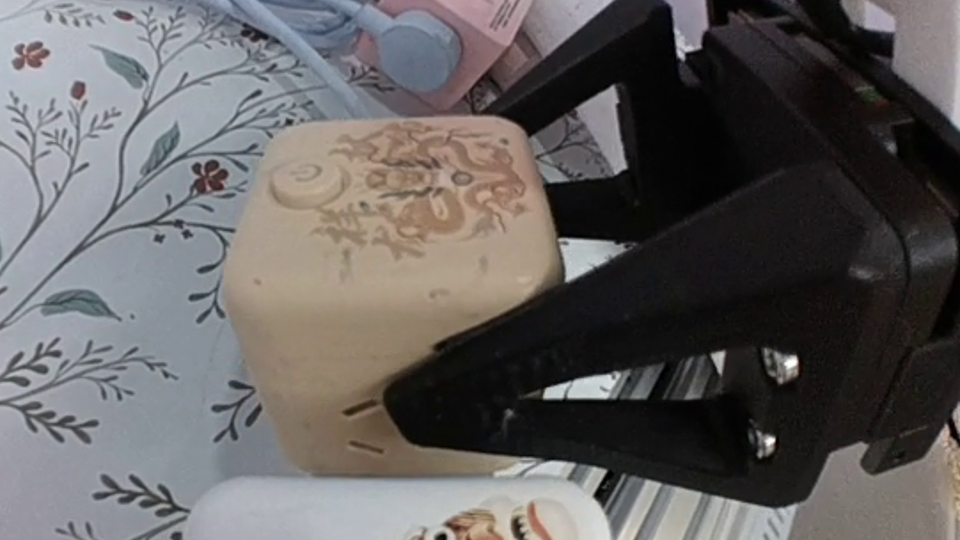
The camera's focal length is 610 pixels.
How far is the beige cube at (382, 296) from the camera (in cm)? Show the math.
Actual size: about 4.8 cm
Opposite edges: (226, 301), (536, 293)
Size in the image = sqrt((536 - 226)^2 + (301 - 293)^2) = 310 px
Distance = focal length * actual size / size in the image = 610 * 4.8 / 310 = 9.4 cm
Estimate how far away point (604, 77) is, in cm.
12.0
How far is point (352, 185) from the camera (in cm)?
10.6
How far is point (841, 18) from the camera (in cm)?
7.6
